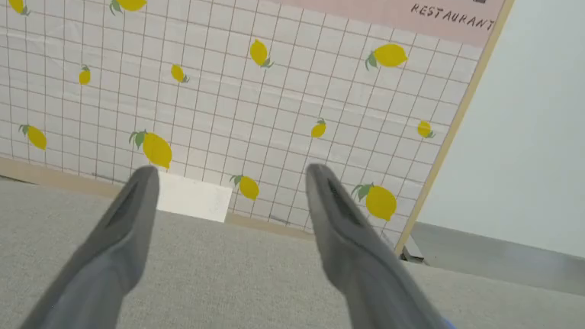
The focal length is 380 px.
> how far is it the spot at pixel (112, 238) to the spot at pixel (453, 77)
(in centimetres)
91.7 cm
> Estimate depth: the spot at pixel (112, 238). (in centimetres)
The depth is 7.6 cm.
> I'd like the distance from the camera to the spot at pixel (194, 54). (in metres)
Somewhere near 0.825 m.
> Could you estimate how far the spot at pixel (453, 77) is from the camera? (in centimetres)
The spot at pixel (453, 77) sits about 88.2 cm away.
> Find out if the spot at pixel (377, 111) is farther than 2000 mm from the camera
no
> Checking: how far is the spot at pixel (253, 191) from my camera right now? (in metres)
0.983 m, roughly.
